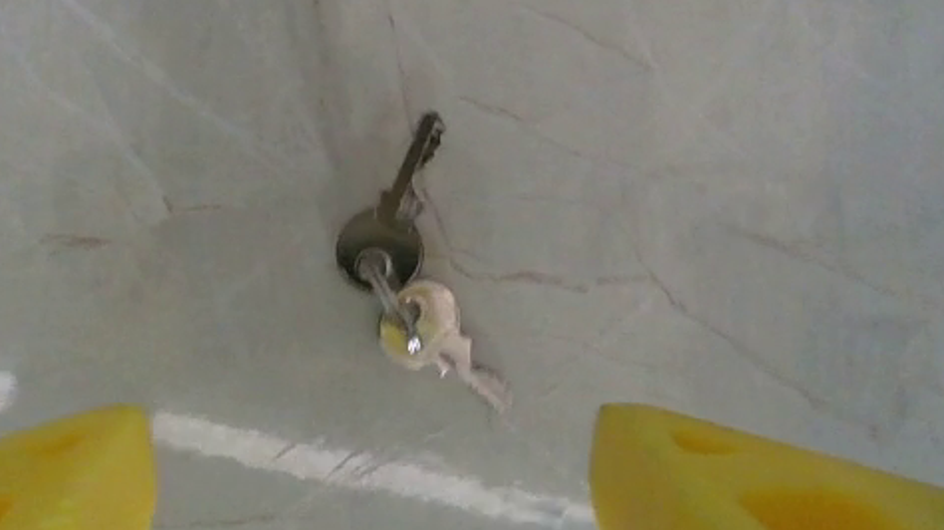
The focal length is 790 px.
**Question:** Could you work out how far sideways the hand needs to shift to line up with the key located at <405, 190>?
**Answer:** right by 0.6 cm

**Question:** what is distance of the key located at <405, 190> to the camera
**Answer:** 12.5 cm

